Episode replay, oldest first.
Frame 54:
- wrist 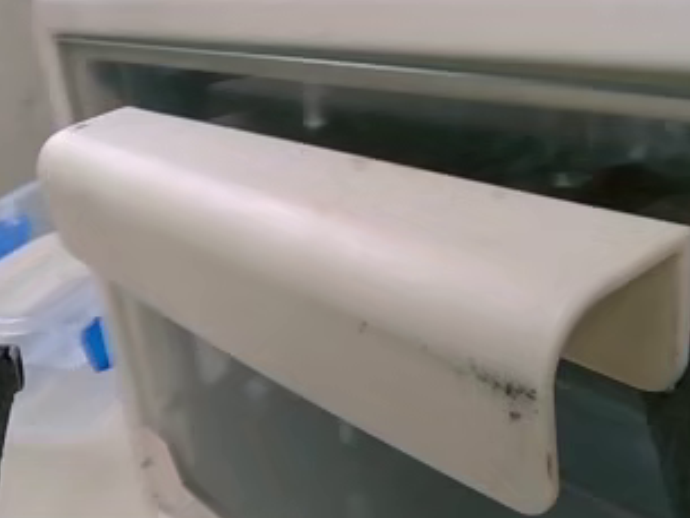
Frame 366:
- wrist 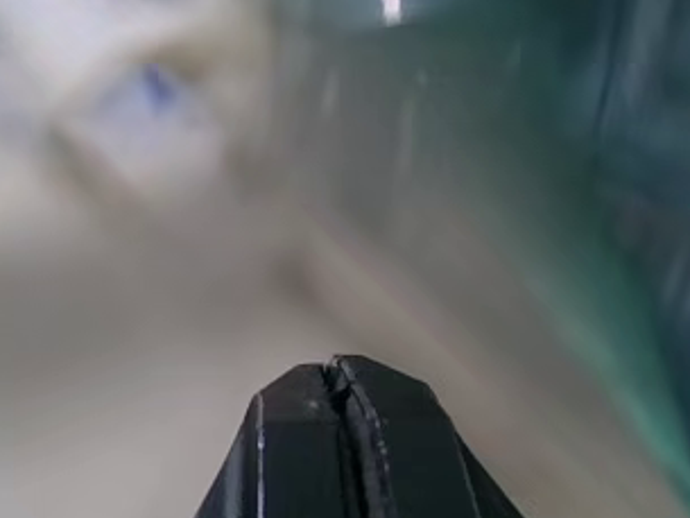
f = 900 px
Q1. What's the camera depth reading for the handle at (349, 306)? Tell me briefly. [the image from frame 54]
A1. It's roughly 10 cm from the lens.

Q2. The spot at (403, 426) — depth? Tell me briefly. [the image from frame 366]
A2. Estimated at 7 cm.

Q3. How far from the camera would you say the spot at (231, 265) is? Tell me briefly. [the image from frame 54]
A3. That's 12 cm.

